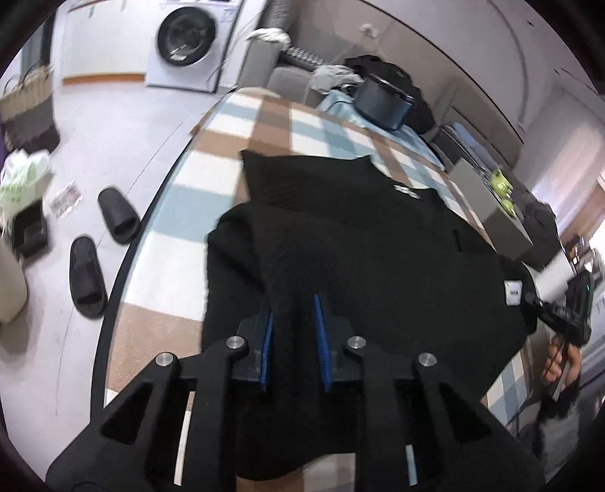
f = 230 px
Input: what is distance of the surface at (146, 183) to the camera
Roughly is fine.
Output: 88 cm
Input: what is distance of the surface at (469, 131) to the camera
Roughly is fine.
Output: 230 cm
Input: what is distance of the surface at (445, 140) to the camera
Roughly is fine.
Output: 223 cm
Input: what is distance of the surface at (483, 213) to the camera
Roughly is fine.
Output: 75 cm
